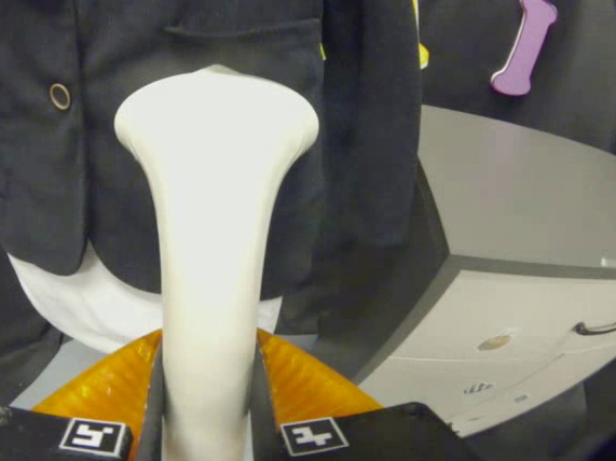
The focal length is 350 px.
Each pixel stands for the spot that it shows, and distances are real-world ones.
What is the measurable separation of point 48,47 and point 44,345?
1.295 meters

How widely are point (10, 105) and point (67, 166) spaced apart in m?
0.083

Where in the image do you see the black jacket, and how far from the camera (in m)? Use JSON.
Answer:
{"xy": [159, 17], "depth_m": 0.160}

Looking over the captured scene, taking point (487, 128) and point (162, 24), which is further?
point (487, 128)

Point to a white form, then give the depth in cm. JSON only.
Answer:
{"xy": [84, 308], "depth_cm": 30.2}

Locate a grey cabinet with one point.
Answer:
(536, 253)

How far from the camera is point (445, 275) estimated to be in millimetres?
233

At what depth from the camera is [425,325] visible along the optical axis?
0.921 feet

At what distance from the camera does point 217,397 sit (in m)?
0.104

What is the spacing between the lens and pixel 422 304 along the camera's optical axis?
263mm

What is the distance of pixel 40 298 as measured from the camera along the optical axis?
32.0cm

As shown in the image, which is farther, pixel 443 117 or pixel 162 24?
pixel 443 117

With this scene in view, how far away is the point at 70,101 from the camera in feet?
0.589

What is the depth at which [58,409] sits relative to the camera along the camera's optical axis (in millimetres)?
66

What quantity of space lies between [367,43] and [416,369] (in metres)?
0.359

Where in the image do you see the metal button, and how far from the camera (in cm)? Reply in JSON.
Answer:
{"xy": [59, 96], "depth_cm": 17.7}

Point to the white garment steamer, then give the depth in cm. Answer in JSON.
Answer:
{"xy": [211, 233], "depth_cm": 12.3}

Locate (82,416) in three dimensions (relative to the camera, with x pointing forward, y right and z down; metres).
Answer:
(0.067, -0.055, 0.063)

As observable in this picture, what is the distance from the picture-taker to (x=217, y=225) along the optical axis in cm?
12.5

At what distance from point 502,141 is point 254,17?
0.283m

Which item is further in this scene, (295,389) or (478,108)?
(478,108)

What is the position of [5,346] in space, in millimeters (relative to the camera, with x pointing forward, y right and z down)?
(900, -1112, 589)
